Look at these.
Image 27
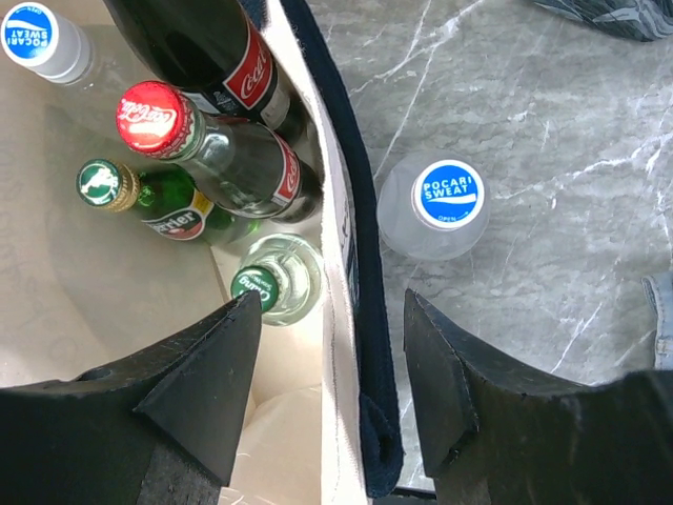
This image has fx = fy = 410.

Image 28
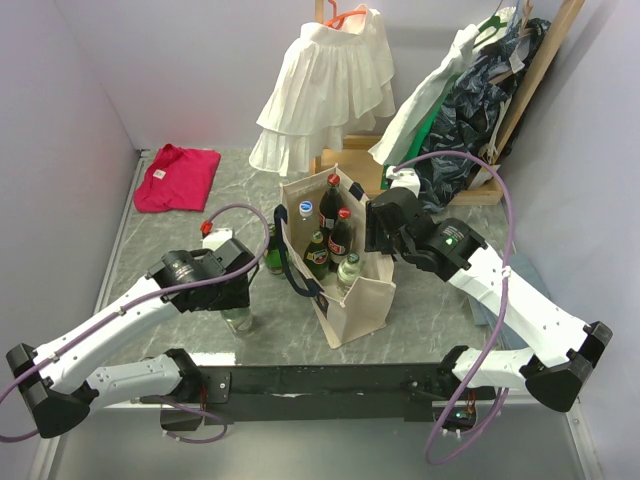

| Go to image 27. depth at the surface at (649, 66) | 0.362 meters |
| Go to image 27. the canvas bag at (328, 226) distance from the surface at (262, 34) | 0.077 meters |
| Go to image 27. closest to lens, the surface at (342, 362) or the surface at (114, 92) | The surface at (342, 362) |
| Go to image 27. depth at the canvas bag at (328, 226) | 0.141 meters |
